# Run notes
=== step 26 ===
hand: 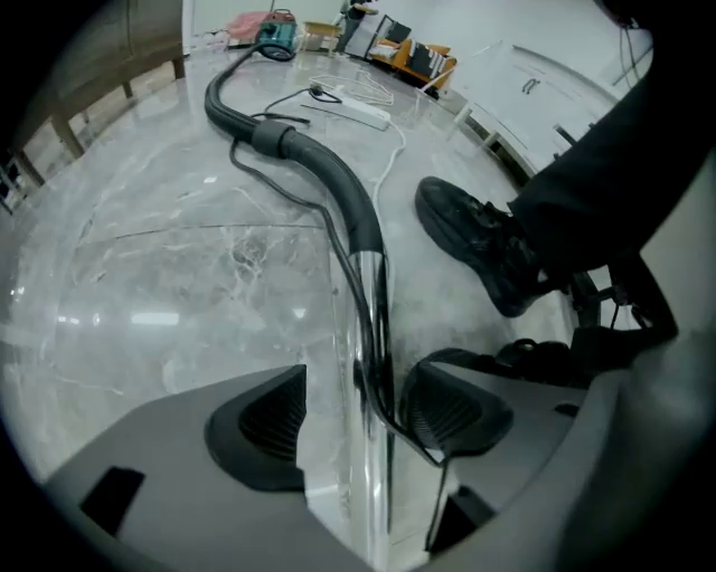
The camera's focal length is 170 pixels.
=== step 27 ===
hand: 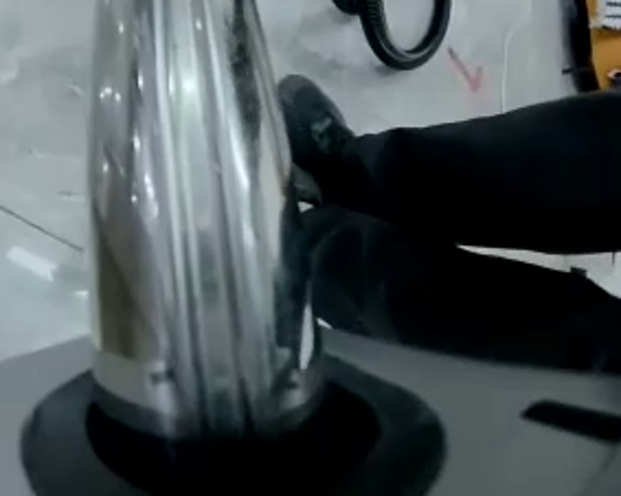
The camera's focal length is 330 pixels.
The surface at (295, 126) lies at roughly 44.1 cm from the camera.
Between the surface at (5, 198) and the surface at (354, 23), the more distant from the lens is the surface at (354, 23).
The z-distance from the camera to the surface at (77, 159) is 30.2 cm.
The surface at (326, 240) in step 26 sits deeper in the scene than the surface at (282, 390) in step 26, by 11.2 cm.
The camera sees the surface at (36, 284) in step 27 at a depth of 30.3 cm.
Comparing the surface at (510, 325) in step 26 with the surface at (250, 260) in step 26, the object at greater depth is the surface at (510, 325) in step 26.
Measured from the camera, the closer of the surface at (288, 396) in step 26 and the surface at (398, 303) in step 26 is the surface at (288, 396) in step 26.
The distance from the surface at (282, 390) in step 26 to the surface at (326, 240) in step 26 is 14.5 cm.
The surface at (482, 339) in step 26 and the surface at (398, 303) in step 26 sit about 14.4 cm from each other.
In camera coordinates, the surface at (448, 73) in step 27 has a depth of 66.9 cm.
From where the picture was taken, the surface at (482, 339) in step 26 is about 20.4 cm away.
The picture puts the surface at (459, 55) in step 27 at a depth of 69.7 cm.
